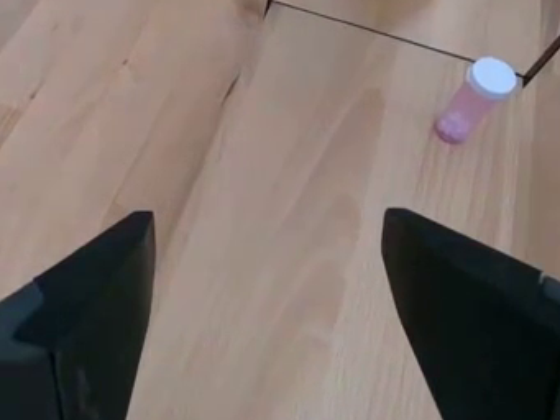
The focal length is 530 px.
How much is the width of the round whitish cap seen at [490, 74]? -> Approx. 2.7 cm.
